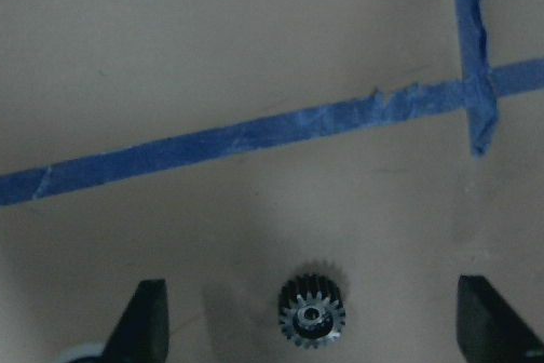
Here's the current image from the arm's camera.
Query: Current distance from fingertips to the small black toothed bearing gear, in cm? Digits only.
Result: 1.3
